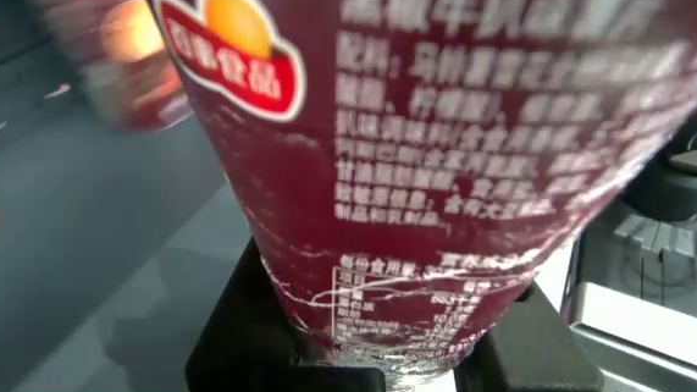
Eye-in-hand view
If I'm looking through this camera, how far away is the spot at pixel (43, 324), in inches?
Approx. 8.6 inches.
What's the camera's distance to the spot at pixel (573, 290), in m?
Approx. 0.465 metres.
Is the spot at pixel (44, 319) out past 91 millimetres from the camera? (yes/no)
Yes.
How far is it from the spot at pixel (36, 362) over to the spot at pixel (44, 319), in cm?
Approx. 2.4 centimetres.
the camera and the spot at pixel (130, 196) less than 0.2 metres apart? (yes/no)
No.
